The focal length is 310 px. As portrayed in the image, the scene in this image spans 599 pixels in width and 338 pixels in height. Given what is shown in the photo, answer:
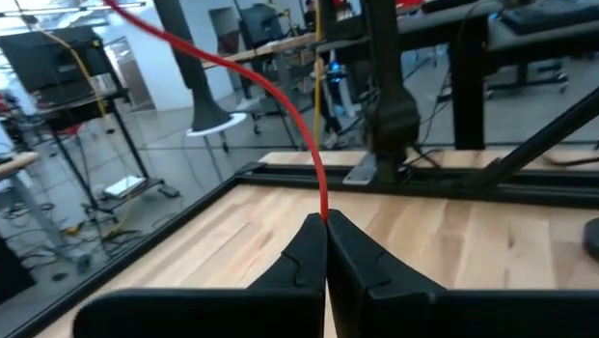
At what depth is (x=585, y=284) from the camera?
1.001 ft

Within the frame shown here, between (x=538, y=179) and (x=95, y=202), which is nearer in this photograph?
(x=538, y=179)

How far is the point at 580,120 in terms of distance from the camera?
360 millimetres

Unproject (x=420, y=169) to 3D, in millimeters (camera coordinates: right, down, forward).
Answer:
(211, 1, 547)

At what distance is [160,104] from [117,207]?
2.829 meters

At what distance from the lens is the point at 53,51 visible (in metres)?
2.089

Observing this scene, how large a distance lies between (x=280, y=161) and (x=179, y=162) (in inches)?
118.36

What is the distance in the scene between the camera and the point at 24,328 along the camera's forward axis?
42.8 cm

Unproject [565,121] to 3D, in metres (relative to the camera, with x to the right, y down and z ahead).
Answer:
(0.316, -0.057, 0.368)

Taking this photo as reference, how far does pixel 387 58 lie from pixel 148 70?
5.073 meters

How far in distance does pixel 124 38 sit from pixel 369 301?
546.2 cm

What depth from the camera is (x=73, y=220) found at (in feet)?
8.619

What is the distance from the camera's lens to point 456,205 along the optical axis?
0.468 meters

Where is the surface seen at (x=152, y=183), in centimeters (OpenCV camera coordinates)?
(-130.5, 12.5, 276.8)

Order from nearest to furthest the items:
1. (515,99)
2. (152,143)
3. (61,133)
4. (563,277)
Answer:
1. (563,277)
2. (61,133)
3. (515,99)
4. (152,143)

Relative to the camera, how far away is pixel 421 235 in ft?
1.405

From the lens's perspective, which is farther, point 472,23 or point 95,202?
point 95,202

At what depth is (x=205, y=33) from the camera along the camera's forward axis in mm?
4421

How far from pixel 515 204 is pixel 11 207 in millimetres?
2795

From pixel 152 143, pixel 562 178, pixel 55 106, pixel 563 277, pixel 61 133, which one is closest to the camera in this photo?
pixel 563 277

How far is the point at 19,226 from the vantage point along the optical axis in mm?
2149

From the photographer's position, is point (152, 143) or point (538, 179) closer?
point (538, 179)

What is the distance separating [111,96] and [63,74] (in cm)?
31.8
